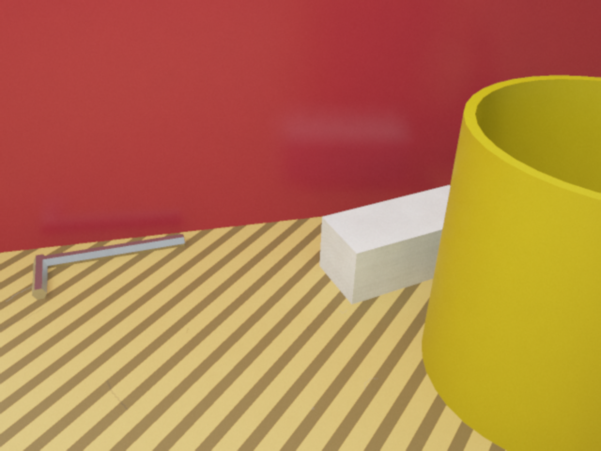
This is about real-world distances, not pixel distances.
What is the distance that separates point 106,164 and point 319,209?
9.3 cm

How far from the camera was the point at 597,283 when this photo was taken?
135mm

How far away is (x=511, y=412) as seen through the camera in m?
0.17

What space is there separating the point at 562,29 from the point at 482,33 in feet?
0.12

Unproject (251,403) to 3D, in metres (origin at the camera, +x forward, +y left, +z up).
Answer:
(0.185, 0.015, -0.055)

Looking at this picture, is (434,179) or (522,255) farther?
(434,179)

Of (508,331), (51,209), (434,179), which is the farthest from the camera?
(434,179)

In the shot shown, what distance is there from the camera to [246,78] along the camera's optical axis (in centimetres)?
23.1

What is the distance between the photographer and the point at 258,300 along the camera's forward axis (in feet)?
0.74

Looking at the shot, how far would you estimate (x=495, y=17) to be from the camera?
242 millimetres

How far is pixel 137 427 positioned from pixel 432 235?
121mm

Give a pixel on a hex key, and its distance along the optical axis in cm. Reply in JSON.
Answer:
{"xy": [95, 256], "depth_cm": 24.1}

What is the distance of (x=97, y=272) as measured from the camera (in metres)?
0.24

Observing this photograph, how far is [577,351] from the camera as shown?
0.15 m

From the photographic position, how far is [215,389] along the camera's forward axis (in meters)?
0.19

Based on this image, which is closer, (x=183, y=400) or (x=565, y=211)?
(x=565, y=211)

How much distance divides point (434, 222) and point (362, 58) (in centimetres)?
7.0

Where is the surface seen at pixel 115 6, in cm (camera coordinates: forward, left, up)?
(20.6, 6.3, 7.5)
